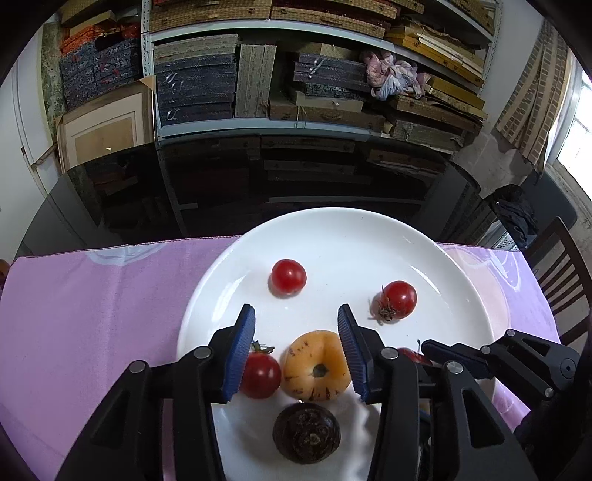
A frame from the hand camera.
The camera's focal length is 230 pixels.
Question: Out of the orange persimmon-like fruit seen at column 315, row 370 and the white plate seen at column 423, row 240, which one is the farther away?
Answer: the white plate

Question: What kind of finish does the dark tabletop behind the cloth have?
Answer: It has a glossy, reflective finish that mirrors the shelves behind it.

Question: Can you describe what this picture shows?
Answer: A black two-fingered gripper reaches over a white plate of small red tomatoes and other round produce on a purple cloth, with a shiny dark table and crowded shelves behind.

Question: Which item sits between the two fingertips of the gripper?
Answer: A round yellow-orange fruit or vegetable sits between the fingertips, though it doesn't look firmly gripped.

